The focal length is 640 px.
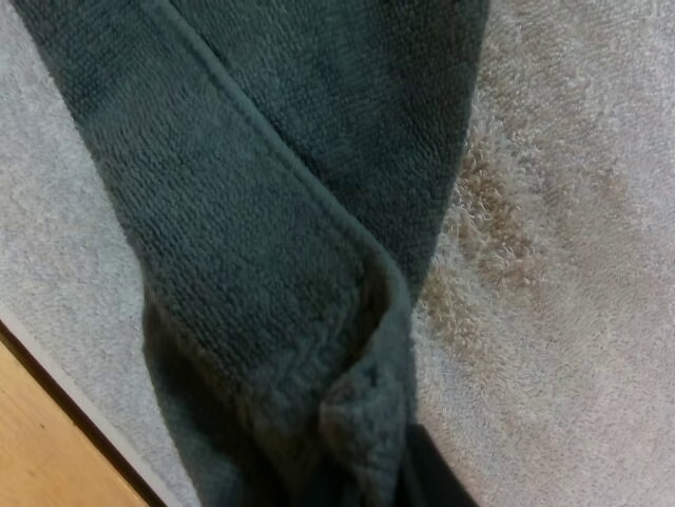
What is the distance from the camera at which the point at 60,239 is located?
0.305 m

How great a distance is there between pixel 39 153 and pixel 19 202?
26mm

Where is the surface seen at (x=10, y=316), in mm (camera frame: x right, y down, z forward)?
(-165, 26, 319)

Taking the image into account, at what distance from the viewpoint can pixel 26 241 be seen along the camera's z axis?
30.4 cm

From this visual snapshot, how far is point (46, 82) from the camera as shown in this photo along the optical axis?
27.8 centimetres

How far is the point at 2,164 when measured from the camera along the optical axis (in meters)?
0.289

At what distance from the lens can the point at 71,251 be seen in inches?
12.14

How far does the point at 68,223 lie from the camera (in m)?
0.303

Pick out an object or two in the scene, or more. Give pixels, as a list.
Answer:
- cloth (317,265)
- towel (484,232)

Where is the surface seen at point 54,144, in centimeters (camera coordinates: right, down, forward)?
(-12.9, -5.3, 28.8)

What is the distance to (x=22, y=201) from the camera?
0.296 meters

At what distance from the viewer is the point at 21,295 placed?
31.5 centimetres
